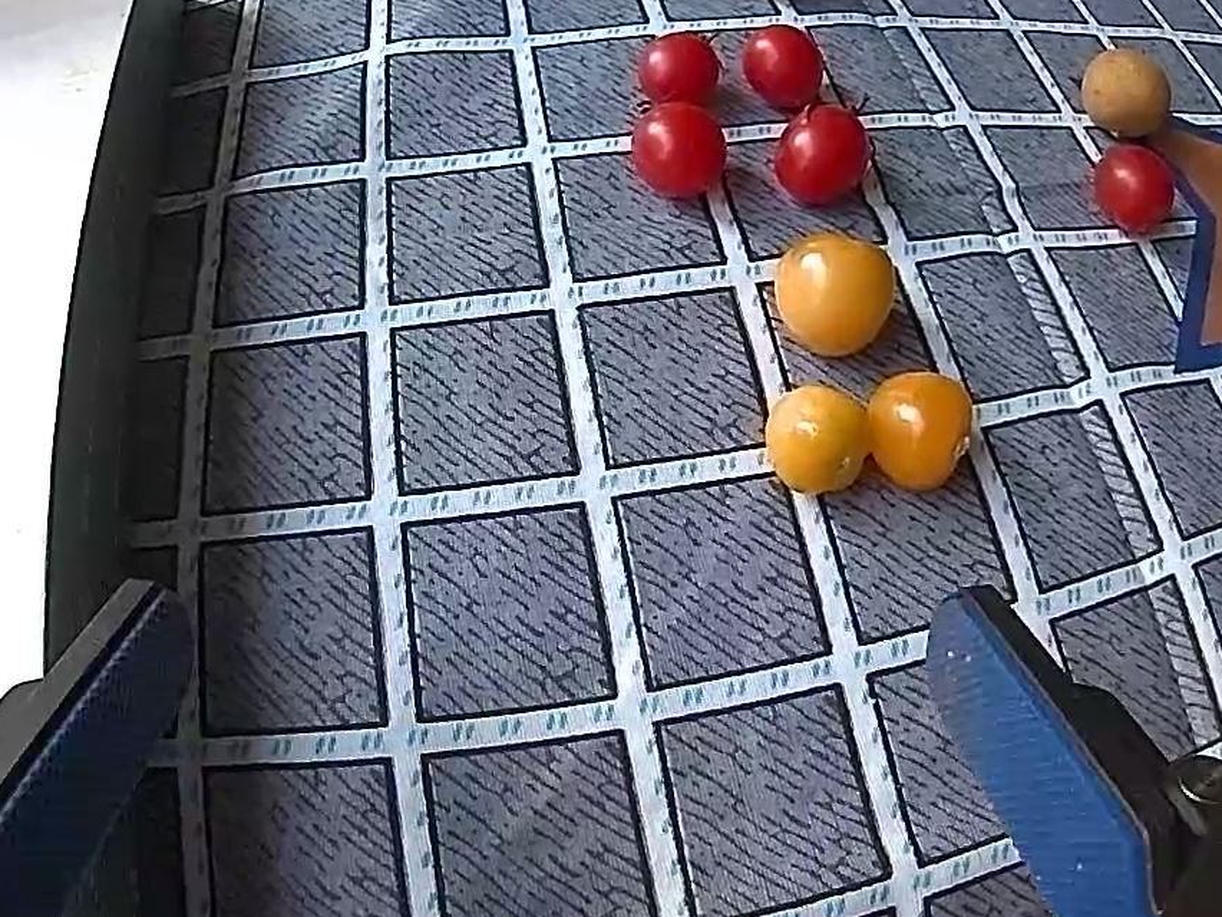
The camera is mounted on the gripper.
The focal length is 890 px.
Side to side, the width of the red tomato near (677, 152) is about 2.1 centimeters.
The estimated depth of the tan round fruit near (1123, 88) from the camera is 20.4 centimeters.
The z-distance from the camera to the red tomato near (677, 152) is 19.2 centimeters.
